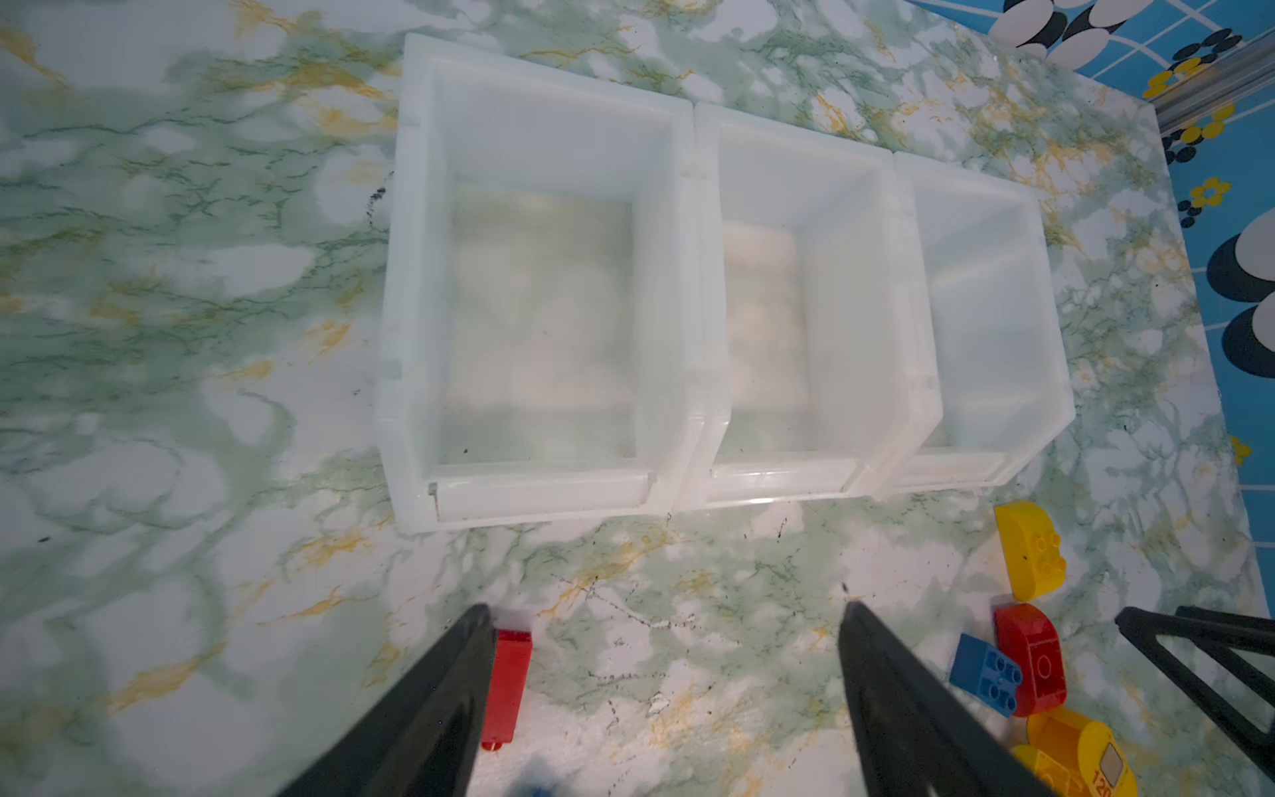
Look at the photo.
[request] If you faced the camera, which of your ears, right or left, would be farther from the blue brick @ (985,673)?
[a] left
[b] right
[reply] [b] right
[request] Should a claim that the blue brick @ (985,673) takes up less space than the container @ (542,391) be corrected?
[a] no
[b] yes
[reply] [a] no
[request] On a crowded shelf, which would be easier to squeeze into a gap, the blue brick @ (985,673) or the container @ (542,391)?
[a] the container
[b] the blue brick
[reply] [b] the blue brick
